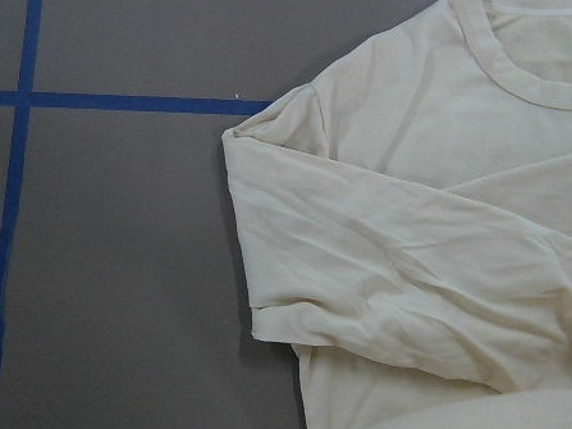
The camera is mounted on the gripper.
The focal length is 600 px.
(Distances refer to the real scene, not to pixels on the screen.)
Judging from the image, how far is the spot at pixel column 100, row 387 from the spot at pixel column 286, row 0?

10.8 inches.

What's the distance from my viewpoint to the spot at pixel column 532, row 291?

14.5 inches.

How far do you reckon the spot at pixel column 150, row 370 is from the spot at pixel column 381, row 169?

7.5 inches.

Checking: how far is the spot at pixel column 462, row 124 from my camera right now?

15.1 inches.

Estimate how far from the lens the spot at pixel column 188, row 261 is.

14.5 inches.

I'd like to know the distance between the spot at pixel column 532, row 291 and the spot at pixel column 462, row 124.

4.4 inches.

